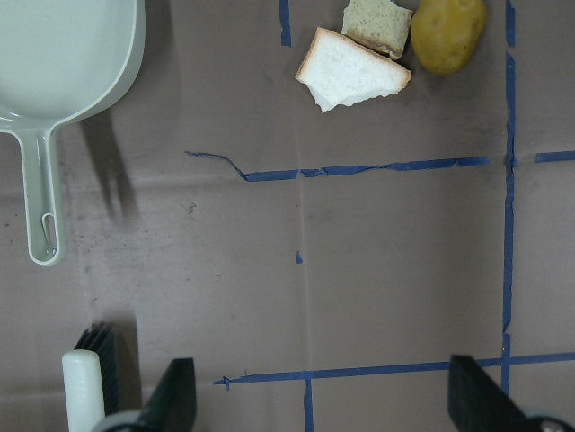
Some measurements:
Was the camera aimed too far right to have the handle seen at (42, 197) centred?
Yes.
With x increasing rightward, is the step dx from the pale dustpan to the image centre positive?
Yes.
